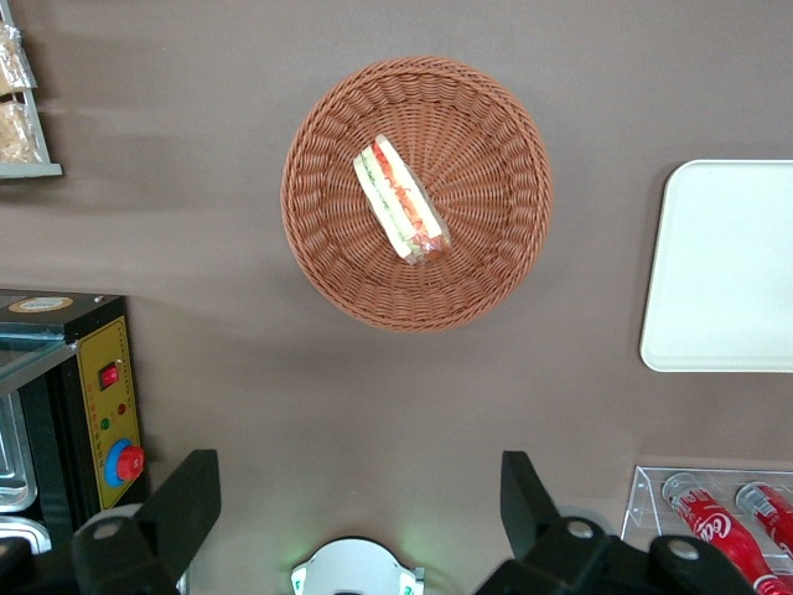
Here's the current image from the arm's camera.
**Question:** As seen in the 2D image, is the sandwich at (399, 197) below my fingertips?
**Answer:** no

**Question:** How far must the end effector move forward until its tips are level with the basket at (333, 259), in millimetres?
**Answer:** 420 millimetres

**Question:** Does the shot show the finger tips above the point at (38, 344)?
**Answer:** no

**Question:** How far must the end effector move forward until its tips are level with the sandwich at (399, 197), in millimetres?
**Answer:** 337 millimetres

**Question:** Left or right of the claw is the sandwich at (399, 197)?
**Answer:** right

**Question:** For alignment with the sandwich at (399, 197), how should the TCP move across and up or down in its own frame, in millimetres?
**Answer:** 14 millimetres to the right, 104 millimetres up

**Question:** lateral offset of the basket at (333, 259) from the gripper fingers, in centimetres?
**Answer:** 6.4 centimetres to the left

